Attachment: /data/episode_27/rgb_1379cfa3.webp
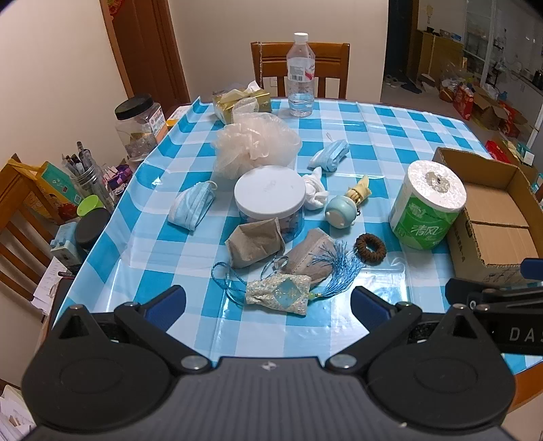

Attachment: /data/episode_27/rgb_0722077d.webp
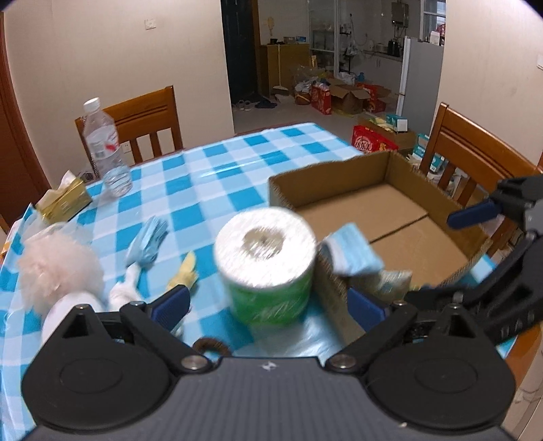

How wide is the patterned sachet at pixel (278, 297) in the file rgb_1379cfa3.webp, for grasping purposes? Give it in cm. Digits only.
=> 4.7
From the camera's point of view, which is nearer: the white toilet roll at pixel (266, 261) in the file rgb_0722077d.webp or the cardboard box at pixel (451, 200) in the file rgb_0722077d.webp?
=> white toilet roll
